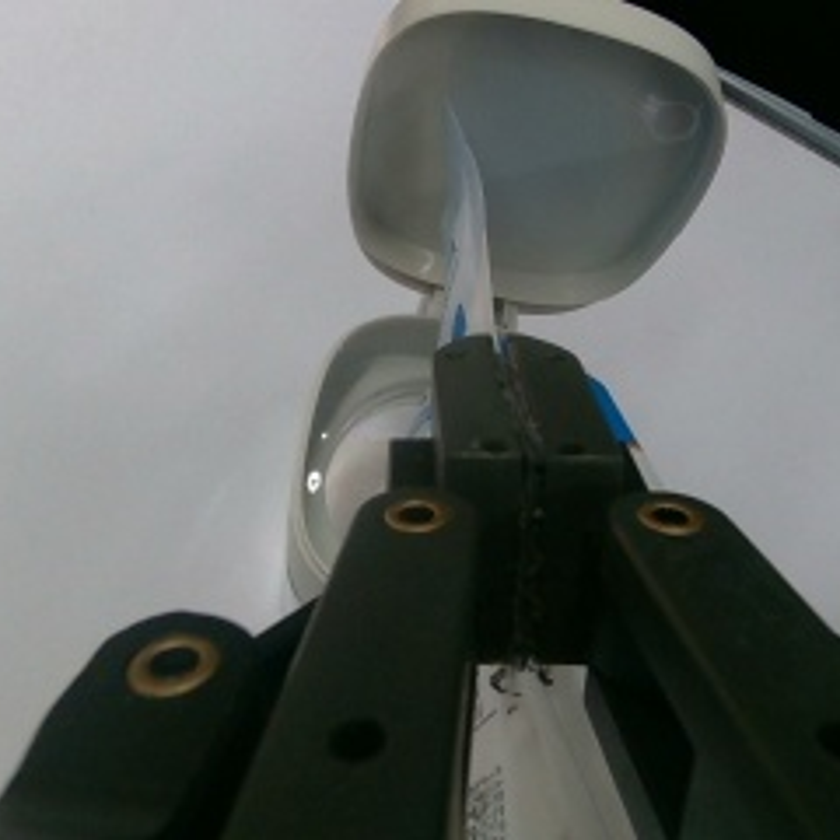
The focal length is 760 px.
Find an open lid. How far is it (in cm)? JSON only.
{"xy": [544, 141], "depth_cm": 15.6}
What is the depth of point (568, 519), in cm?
9.1
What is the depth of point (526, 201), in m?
0.170
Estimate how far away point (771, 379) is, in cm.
34.2
